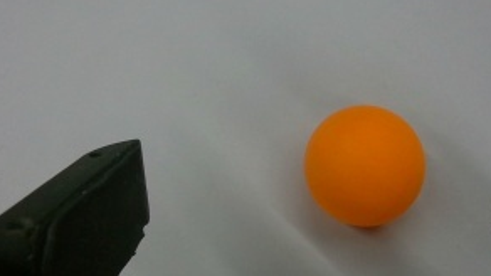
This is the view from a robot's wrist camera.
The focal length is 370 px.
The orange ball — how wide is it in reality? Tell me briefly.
Somewhere near 3.7 centimetres.

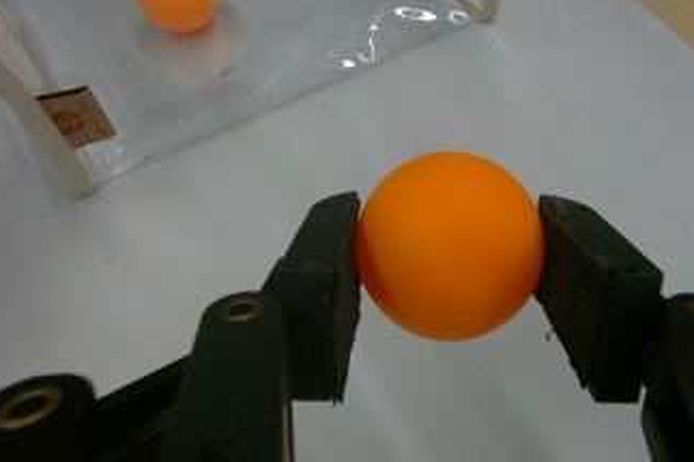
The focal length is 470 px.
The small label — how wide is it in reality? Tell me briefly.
Somewhere near 1.9 centimetres.

